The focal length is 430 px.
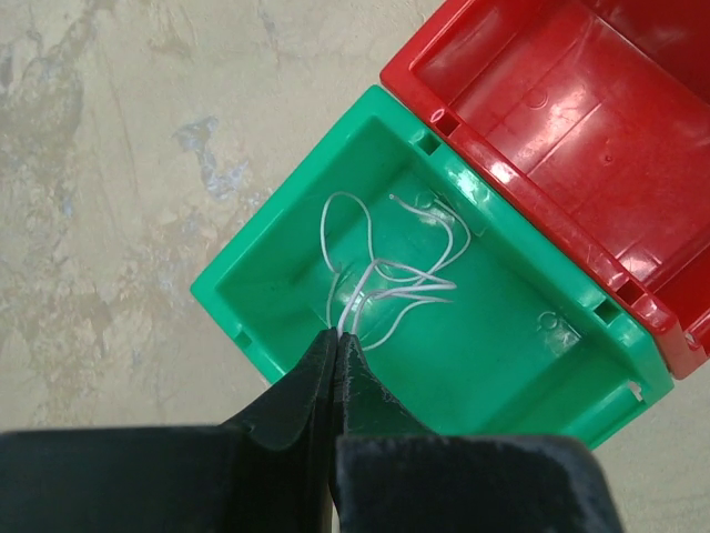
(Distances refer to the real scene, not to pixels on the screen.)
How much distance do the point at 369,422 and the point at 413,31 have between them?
23.5 cm

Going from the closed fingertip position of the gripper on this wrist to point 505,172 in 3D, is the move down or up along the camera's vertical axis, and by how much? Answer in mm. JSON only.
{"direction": "up", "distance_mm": 60}

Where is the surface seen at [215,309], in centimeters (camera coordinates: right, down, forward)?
(-6.3, 1.7, 18.6)

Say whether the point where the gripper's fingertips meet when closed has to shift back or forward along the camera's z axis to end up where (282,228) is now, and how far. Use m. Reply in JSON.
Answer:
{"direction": "forward", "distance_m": 0.039}

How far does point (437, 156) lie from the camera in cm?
16.5

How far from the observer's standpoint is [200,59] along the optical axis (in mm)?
277

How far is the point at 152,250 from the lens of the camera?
0.286 m

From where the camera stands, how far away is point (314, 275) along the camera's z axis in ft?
0.837

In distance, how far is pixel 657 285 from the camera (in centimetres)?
21.4

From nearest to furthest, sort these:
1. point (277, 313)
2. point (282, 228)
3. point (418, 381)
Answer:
point (282, 228), point (277, 313), point (418, 381)

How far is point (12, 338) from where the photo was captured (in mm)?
314

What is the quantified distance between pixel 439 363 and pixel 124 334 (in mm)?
211

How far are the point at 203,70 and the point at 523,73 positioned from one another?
195 millimetres

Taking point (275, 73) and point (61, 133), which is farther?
point (61, 133)

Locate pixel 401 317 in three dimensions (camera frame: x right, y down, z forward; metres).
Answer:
(0.022, 0.026, 0.245)

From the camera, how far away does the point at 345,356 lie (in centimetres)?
11.7

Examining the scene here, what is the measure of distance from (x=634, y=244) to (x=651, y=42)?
9.7cm

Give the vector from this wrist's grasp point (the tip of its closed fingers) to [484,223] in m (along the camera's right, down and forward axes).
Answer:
(0.056, -0.042, 0.020)

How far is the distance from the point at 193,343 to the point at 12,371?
0.507 feet

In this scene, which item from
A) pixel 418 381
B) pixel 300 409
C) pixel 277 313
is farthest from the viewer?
pixel 418 381

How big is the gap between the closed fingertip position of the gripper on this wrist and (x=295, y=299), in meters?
0.105

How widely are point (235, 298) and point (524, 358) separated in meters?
0.152

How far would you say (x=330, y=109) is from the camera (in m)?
0.256

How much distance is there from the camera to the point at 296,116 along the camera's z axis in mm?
261

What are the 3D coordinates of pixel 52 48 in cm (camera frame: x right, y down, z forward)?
(-22.0, -15.7, 30.4)

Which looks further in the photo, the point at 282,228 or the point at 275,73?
the point at 275,73

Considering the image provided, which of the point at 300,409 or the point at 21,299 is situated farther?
the point at 21,299
